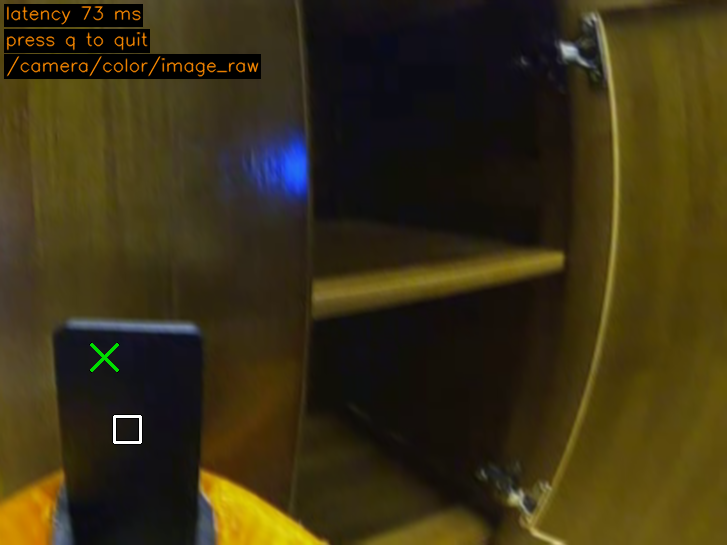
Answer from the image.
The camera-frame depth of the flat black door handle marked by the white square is 98 mm.
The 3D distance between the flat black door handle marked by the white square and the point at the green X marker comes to 17 mm.
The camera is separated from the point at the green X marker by 95 mm.
